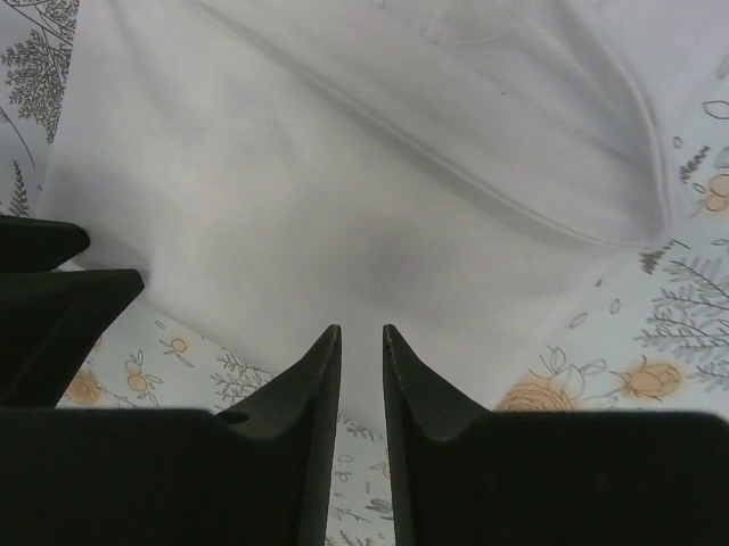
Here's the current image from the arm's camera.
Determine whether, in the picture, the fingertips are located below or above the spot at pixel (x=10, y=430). above
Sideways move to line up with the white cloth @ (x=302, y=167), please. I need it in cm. left by 2.6 cm
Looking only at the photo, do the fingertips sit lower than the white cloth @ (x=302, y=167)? yes
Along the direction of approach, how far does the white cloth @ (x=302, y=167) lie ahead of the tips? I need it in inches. 3.0 in
